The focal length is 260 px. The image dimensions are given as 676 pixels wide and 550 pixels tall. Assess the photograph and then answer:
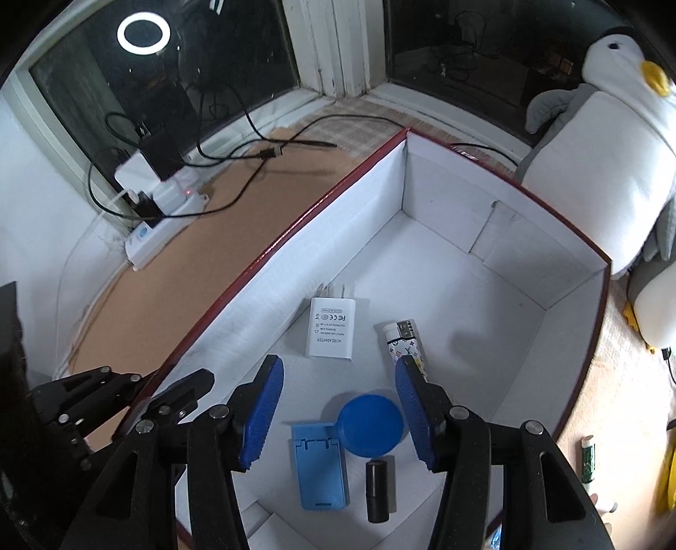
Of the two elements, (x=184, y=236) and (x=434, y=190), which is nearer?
(x=434, y=190)

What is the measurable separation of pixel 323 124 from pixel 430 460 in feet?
1.391

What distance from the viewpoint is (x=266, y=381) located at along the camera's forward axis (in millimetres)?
94

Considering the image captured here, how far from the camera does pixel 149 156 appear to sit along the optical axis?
23.2 centimetres

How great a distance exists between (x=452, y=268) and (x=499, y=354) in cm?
9.1

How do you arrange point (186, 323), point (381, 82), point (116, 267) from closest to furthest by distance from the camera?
point (186, 323) → point (116, 267) → point (381, 82)

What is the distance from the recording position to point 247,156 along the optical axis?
1.142ft

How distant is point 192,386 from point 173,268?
189 millimetres

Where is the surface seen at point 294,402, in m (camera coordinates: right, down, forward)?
(-0.035, 0.102, 0.193)

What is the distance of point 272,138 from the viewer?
0.353 m

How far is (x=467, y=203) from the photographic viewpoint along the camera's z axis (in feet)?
0.638

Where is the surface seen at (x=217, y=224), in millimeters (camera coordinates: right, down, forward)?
(-145, -62, 292)

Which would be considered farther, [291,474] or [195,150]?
[195,150]

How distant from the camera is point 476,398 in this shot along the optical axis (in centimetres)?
17.7

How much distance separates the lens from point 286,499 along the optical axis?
0.508ft

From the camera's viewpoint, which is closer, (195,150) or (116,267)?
(116,267)

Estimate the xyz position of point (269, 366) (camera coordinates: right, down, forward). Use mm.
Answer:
(-29, 38, 103)

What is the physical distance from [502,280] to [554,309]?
61 mm

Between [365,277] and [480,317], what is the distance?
0.111 metres

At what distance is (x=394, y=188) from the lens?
223mm

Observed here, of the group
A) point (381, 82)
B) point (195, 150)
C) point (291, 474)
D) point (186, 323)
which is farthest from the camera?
point (381, 82)

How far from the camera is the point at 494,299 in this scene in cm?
21.3

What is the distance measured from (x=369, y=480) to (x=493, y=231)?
221 mm
